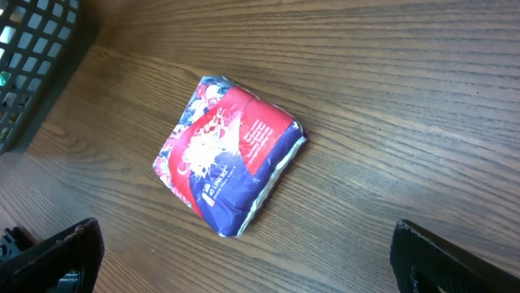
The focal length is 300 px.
How far apart are the jaw tips and the purple package at (234, 144) (inches)? Answer in a sentence.
Answer: From the fingertips, the distance to the purple package at (234, 144) comes to 7.5 inches.
